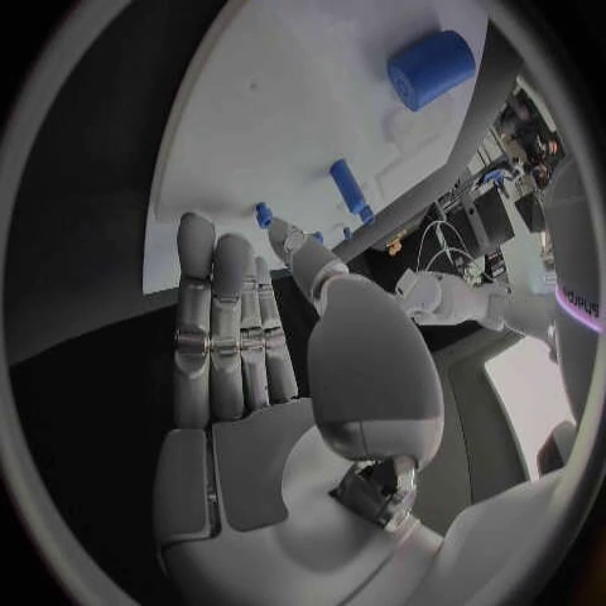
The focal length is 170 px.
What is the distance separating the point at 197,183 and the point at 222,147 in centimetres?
2.5

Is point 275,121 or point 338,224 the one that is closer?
point 275,121

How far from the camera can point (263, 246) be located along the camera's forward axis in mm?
215

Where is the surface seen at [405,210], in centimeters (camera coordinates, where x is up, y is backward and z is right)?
(23.5, -45.1, 34.0)

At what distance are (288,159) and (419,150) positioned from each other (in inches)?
7.69

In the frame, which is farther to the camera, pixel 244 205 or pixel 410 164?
pixel 410 164

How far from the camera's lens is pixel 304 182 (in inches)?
5.61

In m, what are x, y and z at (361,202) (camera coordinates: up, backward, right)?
(0.064, -0.123, 0.050)

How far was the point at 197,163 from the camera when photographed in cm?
7.2

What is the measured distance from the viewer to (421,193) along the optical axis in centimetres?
36.3

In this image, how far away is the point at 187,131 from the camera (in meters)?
0.055

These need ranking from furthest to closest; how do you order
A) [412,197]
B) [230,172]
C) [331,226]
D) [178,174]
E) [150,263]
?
[412,197] → [331,226] → [150,263] → [230,172] → [178,174]

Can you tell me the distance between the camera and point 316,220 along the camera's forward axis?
0.763ft

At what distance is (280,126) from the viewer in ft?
0.264

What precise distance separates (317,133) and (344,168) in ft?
0.119

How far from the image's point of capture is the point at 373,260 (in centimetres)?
286.2

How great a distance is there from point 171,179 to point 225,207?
4.9cm

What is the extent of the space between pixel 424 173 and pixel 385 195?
103 millimetres

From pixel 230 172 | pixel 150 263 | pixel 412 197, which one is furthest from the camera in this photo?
pixel 412 197

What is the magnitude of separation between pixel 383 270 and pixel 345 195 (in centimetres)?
306.0

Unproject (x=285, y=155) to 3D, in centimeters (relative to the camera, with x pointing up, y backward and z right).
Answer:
(8.3, -10.3, -1.0)

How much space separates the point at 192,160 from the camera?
69mm

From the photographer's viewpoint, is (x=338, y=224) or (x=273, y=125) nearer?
(x=273, y=125)
